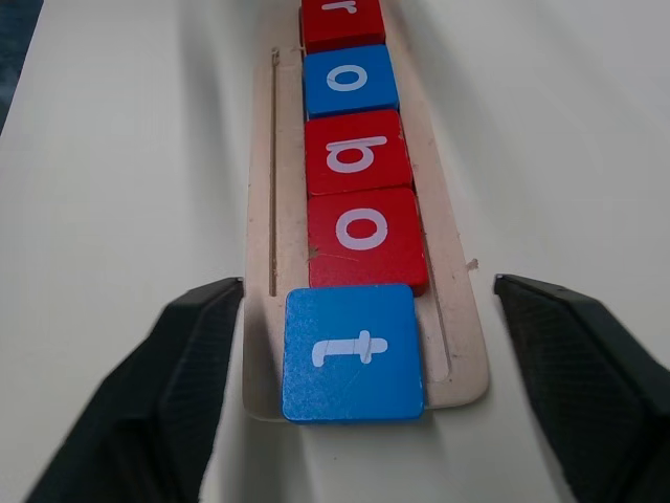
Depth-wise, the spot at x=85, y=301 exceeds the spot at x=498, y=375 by 1 inch.
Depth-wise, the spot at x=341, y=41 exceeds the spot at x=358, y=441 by 2 inches.
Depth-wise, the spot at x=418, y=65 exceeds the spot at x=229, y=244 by 1 inch.
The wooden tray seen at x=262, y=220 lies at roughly 5 inches from the camera.
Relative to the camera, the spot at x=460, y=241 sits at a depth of 5 inches.
